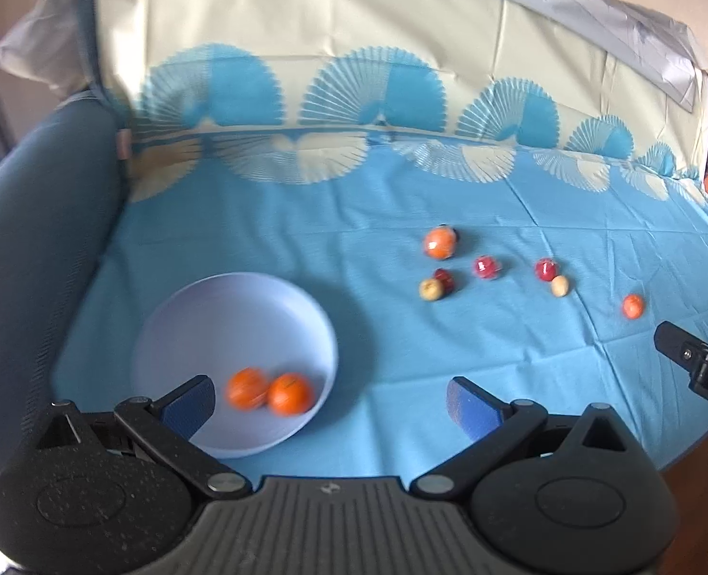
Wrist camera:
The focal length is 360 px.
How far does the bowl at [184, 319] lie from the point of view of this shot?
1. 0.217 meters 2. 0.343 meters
2. 0.343 meters
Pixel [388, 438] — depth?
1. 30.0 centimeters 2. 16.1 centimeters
1. 30.0 centimeters
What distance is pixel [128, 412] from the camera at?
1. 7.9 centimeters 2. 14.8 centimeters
1. 7.9 centimeters
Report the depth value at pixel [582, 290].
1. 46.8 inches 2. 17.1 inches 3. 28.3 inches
2. 17.1 inches
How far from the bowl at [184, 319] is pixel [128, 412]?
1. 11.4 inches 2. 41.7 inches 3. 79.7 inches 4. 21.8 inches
1. 11.4 inches
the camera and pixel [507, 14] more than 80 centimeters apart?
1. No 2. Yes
1. No
